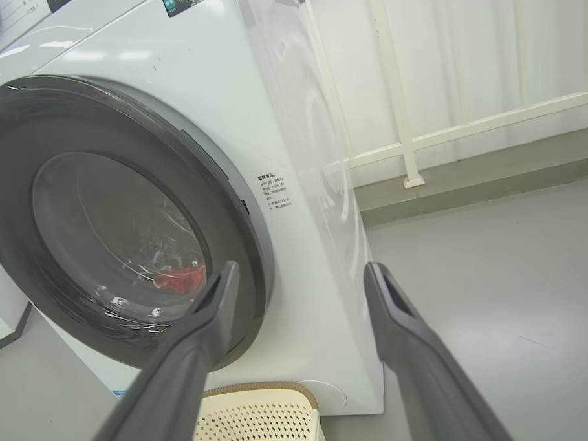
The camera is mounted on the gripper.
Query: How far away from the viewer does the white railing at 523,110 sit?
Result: Close to 110.4 centimetres.
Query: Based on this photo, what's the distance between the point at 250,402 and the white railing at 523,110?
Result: About 125.0 centimetres apart.
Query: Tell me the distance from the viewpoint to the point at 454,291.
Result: It's roughly 78.3 centimetres from the lens.
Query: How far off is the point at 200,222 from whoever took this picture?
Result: Somewhere near 39.0 centimetres.
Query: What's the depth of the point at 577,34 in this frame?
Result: Somewhere near 101.9 centimetres.
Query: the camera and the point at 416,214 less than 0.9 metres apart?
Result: nope
